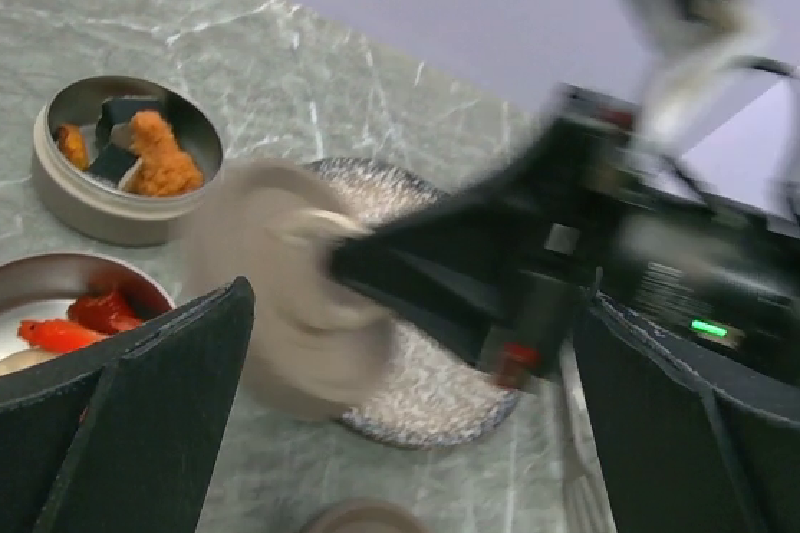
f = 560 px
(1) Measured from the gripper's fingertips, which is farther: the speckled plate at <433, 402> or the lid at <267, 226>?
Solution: The speckled plate
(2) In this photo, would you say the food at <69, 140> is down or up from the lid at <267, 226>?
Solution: Up
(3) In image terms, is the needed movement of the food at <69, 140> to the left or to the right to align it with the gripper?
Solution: Right
